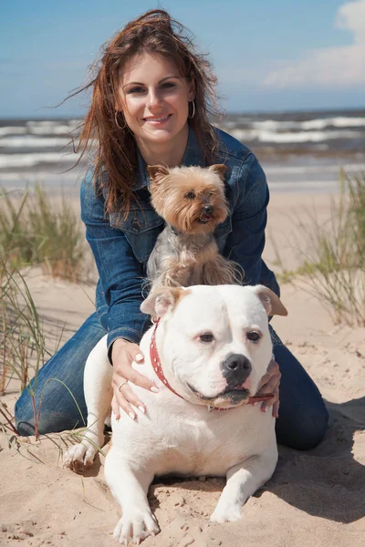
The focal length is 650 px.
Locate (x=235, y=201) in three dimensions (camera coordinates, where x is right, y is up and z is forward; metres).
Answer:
(0.29, 0.39, 3.47)

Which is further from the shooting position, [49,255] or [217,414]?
[49,255]

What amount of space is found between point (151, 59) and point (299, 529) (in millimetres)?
2227

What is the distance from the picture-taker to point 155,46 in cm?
318

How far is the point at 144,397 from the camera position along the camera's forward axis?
2.60 meters

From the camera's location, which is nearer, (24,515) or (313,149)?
(24,515)

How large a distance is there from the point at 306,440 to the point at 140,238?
139 cm

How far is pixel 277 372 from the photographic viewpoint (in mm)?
2744

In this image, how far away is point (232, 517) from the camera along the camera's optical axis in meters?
2.44

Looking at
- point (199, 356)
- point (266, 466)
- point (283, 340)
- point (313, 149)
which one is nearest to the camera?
point (199, 356)

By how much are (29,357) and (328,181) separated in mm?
11947

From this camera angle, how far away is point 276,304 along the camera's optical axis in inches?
104

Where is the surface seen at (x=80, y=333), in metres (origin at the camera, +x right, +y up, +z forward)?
(-0.58, -0.34, 3.73)

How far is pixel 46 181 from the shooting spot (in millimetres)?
15422

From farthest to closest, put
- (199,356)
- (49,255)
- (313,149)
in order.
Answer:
(313,149), (49,255), (199,356)

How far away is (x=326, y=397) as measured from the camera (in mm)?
4086

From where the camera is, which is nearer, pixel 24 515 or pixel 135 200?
pixel 24 515

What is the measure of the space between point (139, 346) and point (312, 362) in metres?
2.01

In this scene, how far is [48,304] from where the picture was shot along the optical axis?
219 inches

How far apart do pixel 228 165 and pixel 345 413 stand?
1.58 metres

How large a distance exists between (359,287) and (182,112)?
2.61 meters

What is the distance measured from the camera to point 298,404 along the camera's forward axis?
3539mm

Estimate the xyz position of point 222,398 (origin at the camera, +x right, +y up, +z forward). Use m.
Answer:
(0.14, -0.44, 2.27)
